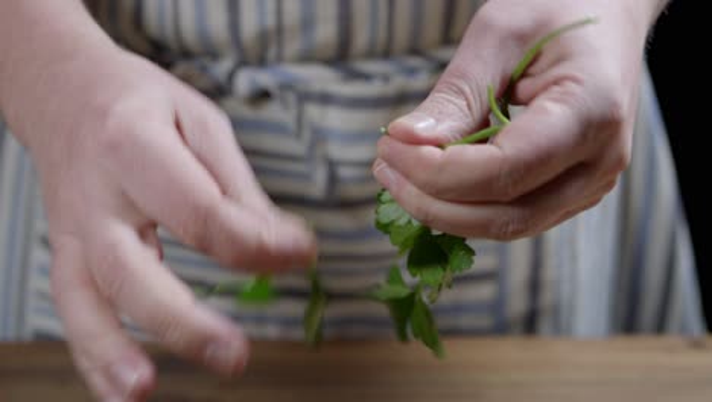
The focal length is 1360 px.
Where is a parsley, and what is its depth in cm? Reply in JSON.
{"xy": [410, 244], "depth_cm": 46.3}
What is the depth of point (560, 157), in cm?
43.2
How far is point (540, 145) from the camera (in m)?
0.426
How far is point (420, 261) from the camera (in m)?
0.459
